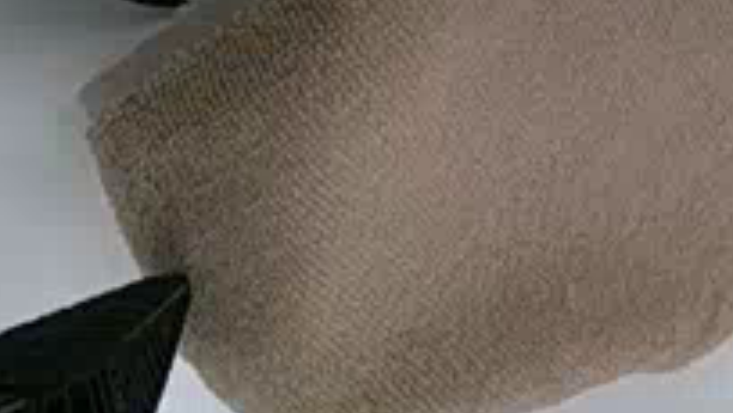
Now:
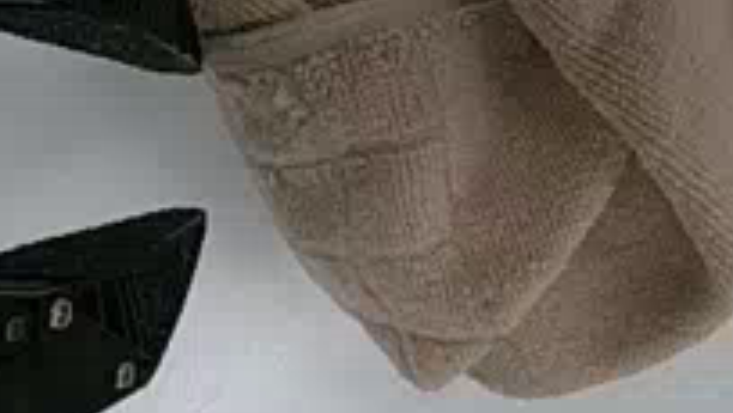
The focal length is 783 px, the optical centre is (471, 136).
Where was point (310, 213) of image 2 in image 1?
moved
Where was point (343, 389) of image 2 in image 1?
out of view
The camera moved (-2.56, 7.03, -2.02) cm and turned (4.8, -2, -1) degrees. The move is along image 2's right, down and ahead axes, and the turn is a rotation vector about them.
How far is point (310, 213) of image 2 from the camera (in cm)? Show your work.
Match in image 1: it moved, so can't triangulate
Depth by eye ≈ 21.0 cm
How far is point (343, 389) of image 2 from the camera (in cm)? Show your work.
Match in image 1: out of view, so can't triangulate
Depth by eye ≈ 30.8 cm
